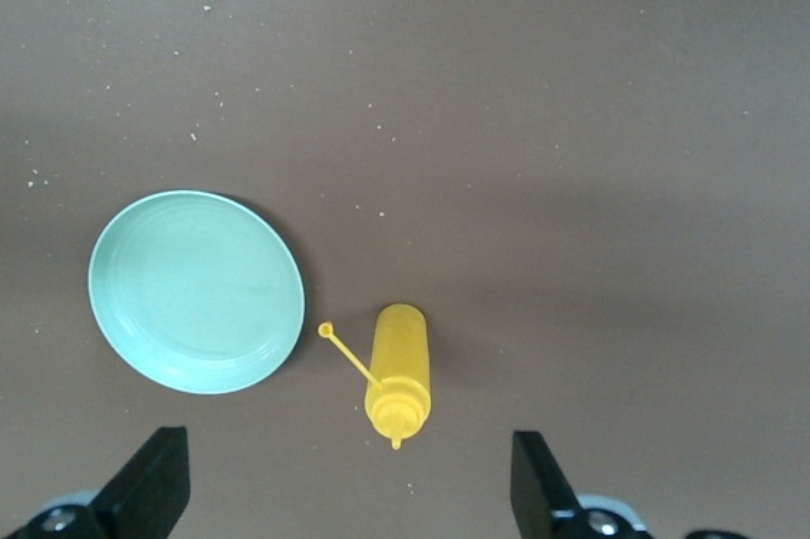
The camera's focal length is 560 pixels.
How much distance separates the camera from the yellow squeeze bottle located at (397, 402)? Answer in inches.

15.5 inches.

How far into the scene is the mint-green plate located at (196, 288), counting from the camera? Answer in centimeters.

52.1 centimeters.

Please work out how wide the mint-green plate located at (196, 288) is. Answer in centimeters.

19.8 centimeters.

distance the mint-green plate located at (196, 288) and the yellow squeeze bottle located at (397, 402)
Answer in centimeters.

23.8 centimeters.

